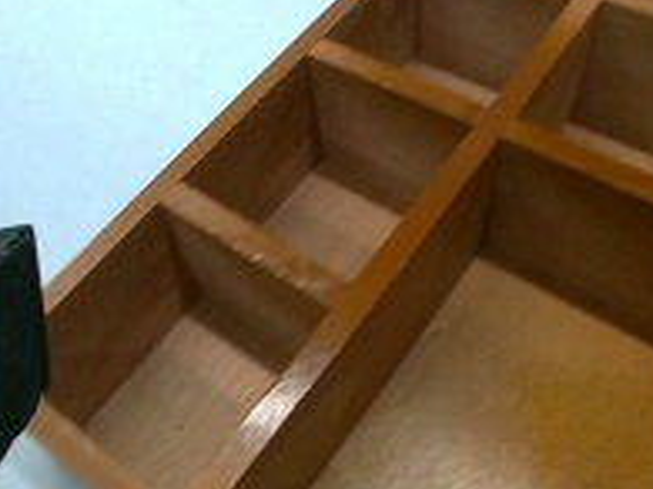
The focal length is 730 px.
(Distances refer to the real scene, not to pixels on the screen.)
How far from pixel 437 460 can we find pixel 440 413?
0.013m

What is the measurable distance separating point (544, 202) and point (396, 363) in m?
0.060

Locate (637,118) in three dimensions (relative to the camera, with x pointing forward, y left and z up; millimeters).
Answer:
(234, -101, 41)

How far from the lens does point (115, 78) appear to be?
29.2 cm

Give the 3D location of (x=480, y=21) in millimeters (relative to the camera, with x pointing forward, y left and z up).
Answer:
(246, -53, 77)

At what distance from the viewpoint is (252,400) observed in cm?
20.8

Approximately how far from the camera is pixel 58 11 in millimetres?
320

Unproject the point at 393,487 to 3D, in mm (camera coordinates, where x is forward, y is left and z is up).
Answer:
(190, -17, -62)

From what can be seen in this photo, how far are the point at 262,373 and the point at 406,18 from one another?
13.4cm

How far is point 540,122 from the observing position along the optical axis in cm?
21.5

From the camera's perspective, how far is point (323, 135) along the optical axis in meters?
0.240

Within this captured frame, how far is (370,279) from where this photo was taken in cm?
16.7

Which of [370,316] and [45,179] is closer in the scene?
[370,316]

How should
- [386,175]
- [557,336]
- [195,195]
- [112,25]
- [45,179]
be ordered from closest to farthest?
[195,195] < [557,336] < [386,175] < [45,179] < [112,25]

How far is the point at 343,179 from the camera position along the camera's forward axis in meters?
0.245

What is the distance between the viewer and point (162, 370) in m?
0.215

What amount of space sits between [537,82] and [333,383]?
98 mm

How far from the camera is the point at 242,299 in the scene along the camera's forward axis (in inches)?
7.90

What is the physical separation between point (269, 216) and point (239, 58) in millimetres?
84

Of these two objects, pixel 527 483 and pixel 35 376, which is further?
pixel 527 483

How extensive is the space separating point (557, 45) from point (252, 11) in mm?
148

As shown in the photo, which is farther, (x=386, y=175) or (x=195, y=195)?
(x=386, y=175)

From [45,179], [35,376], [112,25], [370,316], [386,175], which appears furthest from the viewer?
[112,25]
